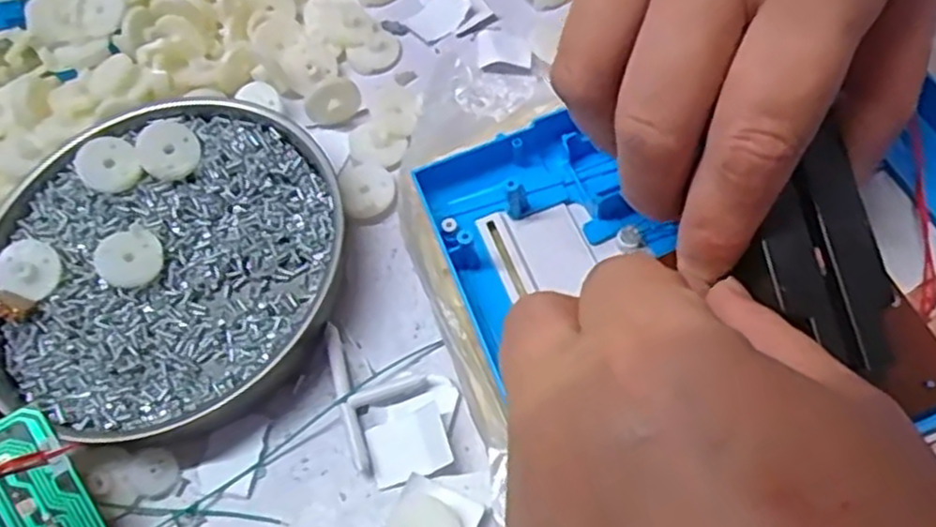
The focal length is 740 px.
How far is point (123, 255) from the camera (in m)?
0.276
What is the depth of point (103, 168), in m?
0.285
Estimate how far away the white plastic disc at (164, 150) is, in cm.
29.2
